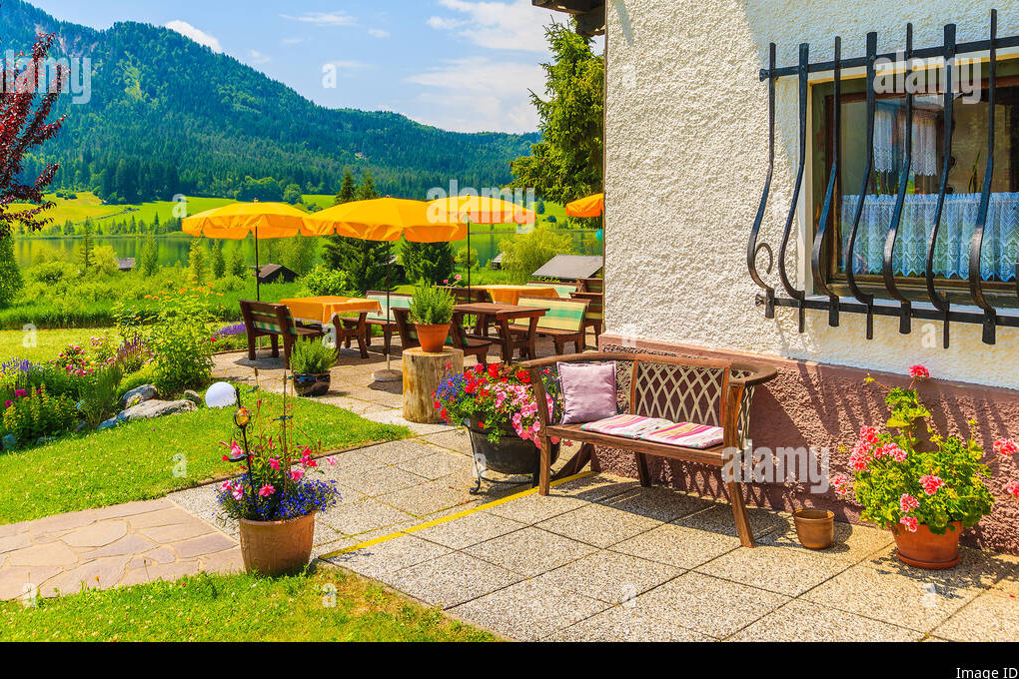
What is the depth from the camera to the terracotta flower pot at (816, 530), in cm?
423.0
